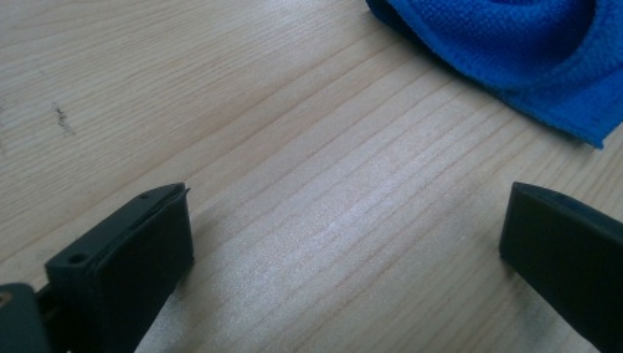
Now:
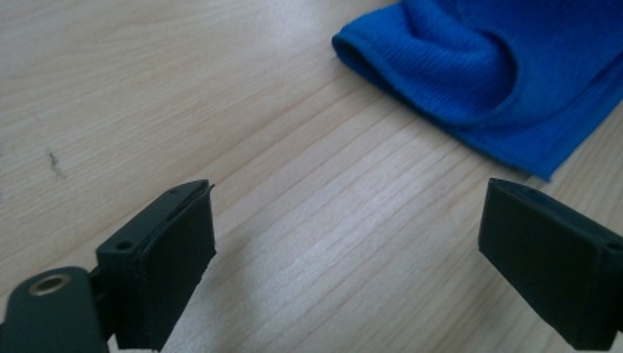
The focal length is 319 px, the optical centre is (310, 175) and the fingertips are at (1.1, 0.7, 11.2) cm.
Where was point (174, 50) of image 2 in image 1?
[189, 2]
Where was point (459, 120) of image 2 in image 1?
[505, 84]
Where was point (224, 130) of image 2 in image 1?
[247, 85]
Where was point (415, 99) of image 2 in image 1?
[454, 62]
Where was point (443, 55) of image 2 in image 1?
[493, 12]
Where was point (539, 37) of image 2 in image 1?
out of view
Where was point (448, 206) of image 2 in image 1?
[494, 172]
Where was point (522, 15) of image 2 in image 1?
out of view
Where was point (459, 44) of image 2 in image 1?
[516, 0]
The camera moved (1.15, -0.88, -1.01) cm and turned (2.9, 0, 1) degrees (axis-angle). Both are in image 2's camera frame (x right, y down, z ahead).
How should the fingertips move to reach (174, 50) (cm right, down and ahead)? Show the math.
Same point in image 1: (189, 2)
Lens distortion: small
Corrected for the turn = (189, 2) rotated by (-2.9, 0, -1) degrees = (189, 24)
Disparity in y = 24 - 50 = -26 px
Pixels from centre = 24 - 175 = -151 px
Depth = (focal length * move down - pixels from centre * move ahead) / disparity = (319 * (-0.88) - (-151) * (-1.01)) / (-26) = (-280.72 - 152.51) / (-26) = -433.23 / (-26) = 16.7 cm
Right of the camera = (x - centre x) * depth / focal length = (174 - 310) * 16.7 / 319 = -7.1 cm
Down from the camera = (y - centre y) * depth / focal length = (50 - 175) * 16.7 / 319 = -6.5 cm
Offset = (right, down, depth) - fingertips = (-7.1, -6.5, 16.7) - (1.1, 0.7, 11.2) = (-8.2, -7.2, 5.5) cm
Is that point where the fingertips would close? no
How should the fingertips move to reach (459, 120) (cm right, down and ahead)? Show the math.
Same point in image 1: (505, 84)
Lens distortion: small
Corrected for the turn = (505, 84) rotated by (-2.9, 0, -1) degrees = (501, 98)
Disparity in x = 501 - 459 = 42 px
Pixels from centre = 501 - 310 = 191 px
Depth = (focal length * move right - pixels from centre * move ahead) / disparity = (319 * 1.15 - 191 * (-1.01)) / 42 = (366.85 - (-192.91)) / 42 = 559.76 / 42 = 13.3 cm
Right of the camera = (x - centre x) * depth / focal length = (459 - 310) * 13.3 / 319 = 6.2 cm
Down from the camera = (y - centre y) * depth / focal length = (120 - 175) * 13.3 / 319 = -2.3 cm
Offset = (right, down, depth) - fingertips = (6.2, -2.3, 13.3) - (1.1, 0.7, 11.2) = (5.1, -3.0, 2.1) cm
Is that point where the fingertips would close? no
